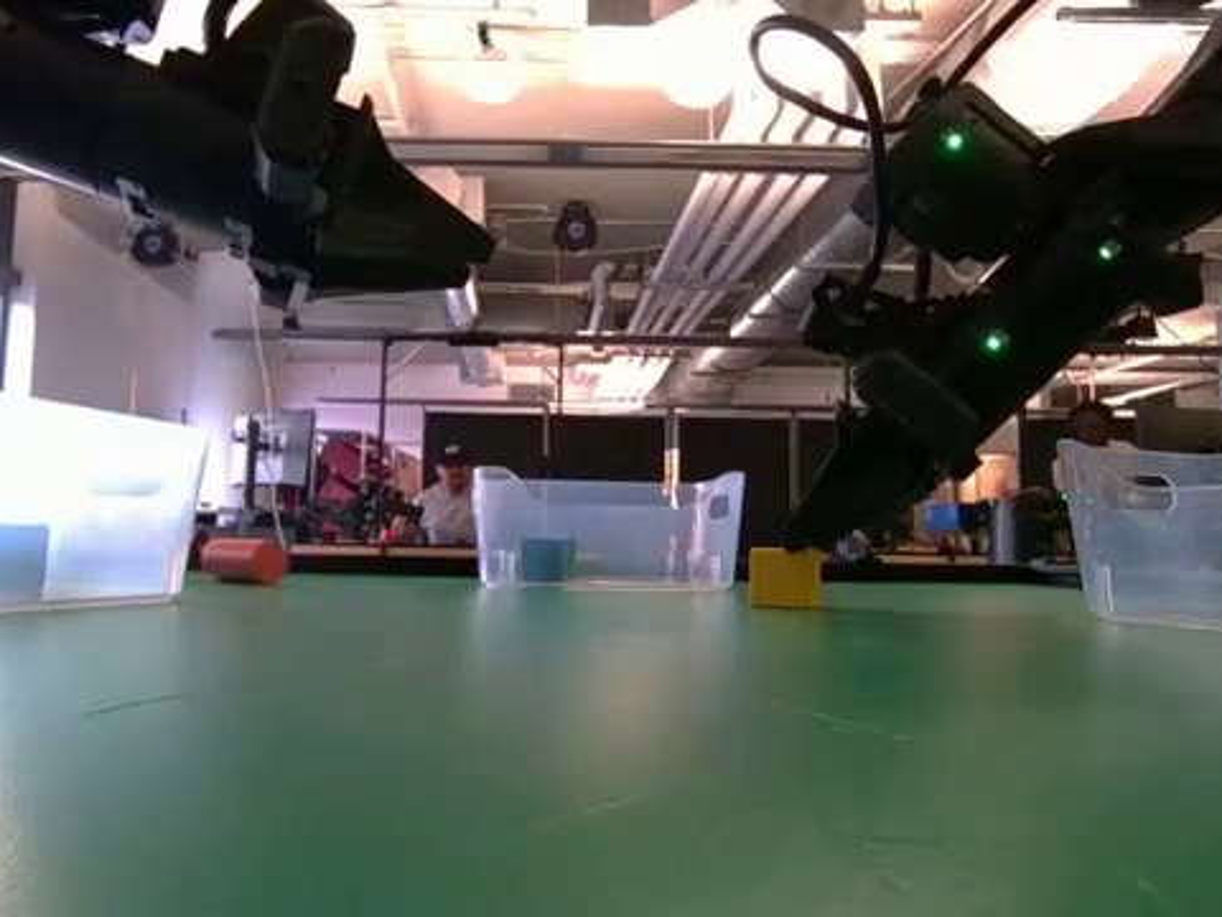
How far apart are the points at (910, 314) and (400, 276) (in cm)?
24.8
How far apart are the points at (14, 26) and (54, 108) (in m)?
0.032
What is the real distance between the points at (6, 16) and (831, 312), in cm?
36.5
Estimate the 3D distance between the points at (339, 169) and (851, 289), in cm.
24.5
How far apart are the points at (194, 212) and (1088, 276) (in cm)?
39.0
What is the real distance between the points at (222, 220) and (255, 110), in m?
0.084
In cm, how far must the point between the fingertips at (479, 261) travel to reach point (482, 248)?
2.2
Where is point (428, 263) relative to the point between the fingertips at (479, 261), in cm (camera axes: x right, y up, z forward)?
-2.5, 0.2, 1.2
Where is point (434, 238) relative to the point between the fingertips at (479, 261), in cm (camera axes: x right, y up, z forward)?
-1.7, 0.1, -3.5
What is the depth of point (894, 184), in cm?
40.3
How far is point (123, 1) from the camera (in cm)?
33.1
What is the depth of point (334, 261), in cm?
38.3
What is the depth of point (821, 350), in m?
0.464
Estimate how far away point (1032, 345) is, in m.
0.382
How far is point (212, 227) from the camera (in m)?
0.344
